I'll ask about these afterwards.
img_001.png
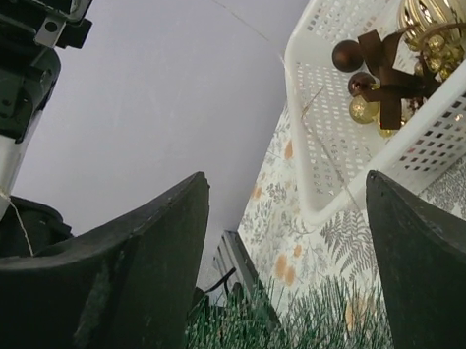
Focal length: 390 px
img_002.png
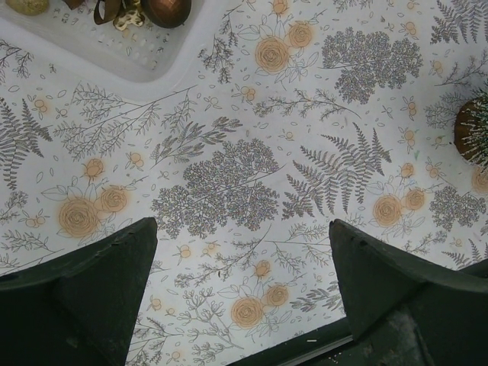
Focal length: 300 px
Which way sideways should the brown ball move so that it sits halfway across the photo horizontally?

Right

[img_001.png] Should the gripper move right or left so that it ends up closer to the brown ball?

Right

